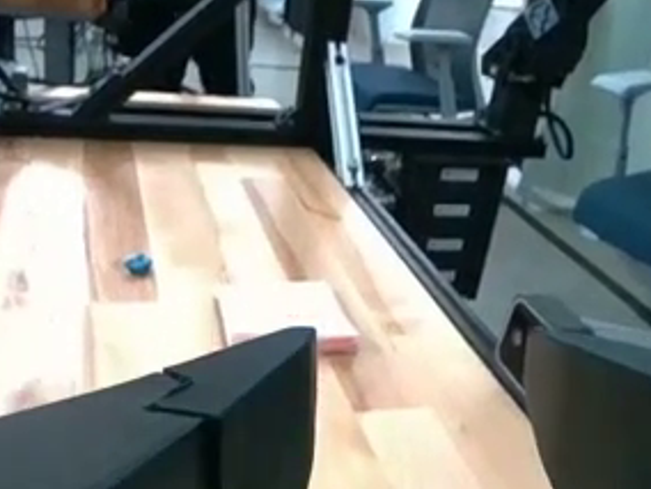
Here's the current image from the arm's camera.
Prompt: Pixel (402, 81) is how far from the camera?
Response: About 261.5cm.

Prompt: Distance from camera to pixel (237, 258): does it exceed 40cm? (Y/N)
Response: Y.

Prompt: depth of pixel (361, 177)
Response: About 70.0cm.

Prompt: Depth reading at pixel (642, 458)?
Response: About 7.4cm.

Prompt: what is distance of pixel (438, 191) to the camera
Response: About 84.3cm.

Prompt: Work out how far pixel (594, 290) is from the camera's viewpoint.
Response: About 243.1cm.

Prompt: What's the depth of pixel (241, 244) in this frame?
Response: About 55.8cm.

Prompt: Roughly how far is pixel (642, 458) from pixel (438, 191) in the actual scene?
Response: About 77.9cm.

